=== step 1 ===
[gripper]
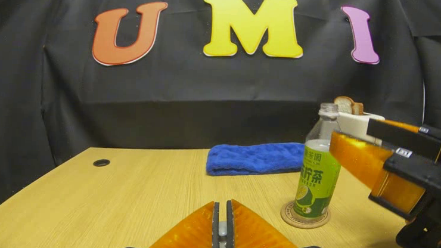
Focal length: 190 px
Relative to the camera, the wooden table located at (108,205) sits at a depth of 11.2 inches.
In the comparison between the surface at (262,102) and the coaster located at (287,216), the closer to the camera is the coaster located at (287,216).
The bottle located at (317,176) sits 8.6 inches from the camera.
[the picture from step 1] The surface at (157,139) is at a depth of 24.4 inches.
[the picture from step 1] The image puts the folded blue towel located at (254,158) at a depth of 18.7 inches.
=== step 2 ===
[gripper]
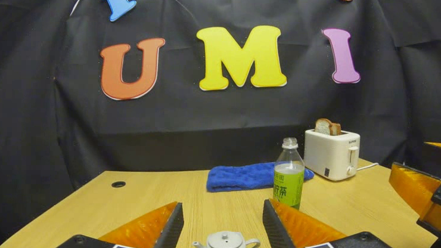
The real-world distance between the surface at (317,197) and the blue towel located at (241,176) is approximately 9.7 inches.
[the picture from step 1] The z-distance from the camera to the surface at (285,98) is 23.5 inches.
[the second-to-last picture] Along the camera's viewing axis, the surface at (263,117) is 24.1 inches out.
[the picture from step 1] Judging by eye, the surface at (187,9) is 22.5 inches from the camera.
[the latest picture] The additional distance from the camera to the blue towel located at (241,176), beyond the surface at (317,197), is 6.2 inches.
